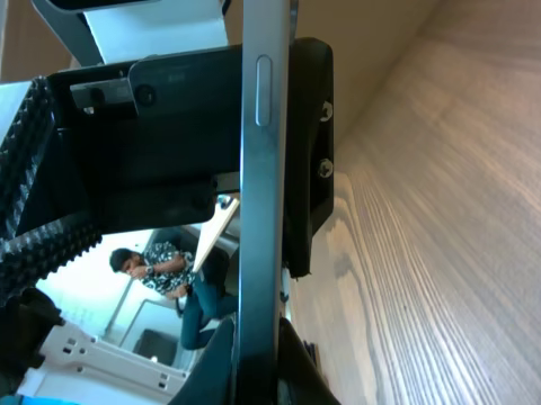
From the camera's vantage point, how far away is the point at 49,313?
0.361m

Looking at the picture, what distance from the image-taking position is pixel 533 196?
0.352 metres

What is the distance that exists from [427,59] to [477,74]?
0.153 metres

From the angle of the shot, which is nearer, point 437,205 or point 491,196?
point 491,196

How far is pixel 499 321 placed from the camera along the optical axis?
0.330 meters

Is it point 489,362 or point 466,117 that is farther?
point 466,117

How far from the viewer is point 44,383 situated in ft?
1.122

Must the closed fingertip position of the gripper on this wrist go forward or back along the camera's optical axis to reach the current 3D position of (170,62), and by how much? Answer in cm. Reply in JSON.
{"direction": "forward", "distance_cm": 1.9}

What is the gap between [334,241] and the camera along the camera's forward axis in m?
0.658

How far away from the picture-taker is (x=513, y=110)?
1.364 feet

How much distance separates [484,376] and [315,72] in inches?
12.89

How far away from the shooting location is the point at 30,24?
752mm

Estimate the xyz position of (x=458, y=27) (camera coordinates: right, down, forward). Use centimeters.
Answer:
(29.7, -27.8, 58.4)

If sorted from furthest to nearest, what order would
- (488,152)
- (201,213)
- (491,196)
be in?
1. (488,152)
2. (491,196)
3. (201,213)

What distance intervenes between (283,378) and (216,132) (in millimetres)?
81

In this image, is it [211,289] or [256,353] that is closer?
[256,353]

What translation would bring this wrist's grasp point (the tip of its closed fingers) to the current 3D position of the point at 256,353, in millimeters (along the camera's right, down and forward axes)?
(1, -6, -27)

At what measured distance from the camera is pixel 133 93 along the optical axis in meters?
0.114

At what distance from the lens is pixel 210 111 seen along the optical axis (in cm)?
12.0

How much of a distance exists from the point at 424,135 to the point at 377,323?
28.0 centimetres

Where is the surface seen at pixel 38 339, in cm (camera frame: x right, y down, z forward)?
(-22.4, 13.2, 34.3)

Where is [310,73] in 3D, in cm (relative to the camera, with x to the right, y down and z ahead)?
(1.3, -4.3, 12.2)

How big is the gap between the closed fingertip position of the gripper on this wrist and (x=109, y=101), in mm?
87

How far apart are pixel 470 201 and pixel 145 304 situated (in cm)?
313.1

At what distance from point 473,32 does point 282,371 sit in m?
0.627

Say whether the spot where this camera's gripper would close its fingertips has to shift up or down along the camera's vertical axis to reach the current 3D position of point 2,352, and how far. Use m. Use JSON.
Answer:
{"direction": "down", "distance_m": 0.099}

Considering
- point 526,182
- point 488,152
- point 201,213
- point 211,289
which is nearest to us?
point 201,213
